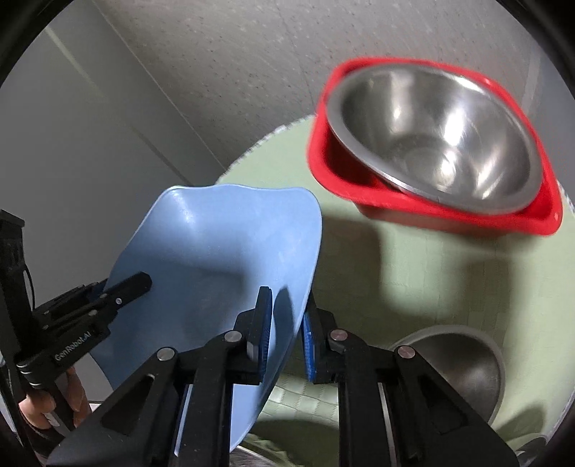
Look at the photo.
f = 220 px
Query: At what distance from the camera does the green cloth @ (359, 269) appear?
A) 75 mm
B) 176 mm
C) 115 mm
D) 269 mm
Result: B
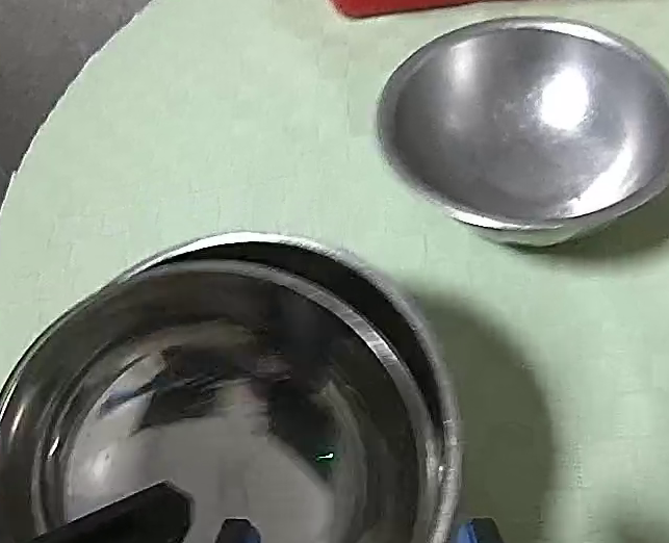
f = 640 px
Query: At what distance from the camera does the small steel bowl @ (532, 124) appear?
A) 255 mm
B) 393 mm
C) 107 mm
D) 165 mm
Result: A
